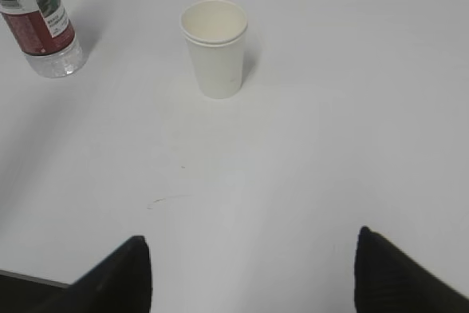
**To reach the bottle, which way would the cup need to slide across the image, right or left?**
left

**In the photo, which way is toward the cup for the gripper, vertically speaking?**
up

